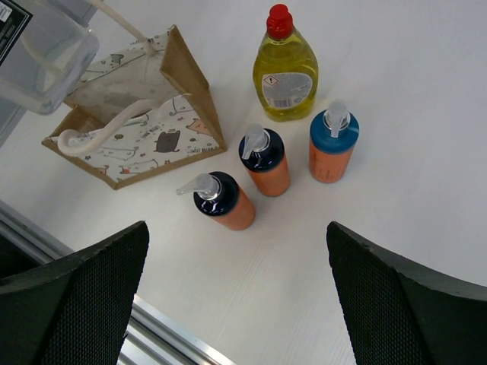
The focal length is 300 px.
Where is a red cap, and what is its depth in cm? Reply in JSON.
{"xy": [279, 26], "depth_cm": 32.6}
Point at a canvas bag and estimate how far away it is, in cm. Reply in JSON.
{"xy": [160, 89], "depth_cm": 50.4}
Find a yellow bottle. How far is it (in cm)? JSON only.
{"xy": [286, 65], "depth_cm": 37.7}
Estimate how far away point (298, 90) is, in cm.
43.0
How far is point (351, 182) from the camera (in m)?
0.456
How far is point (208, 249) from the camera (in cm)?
47.2
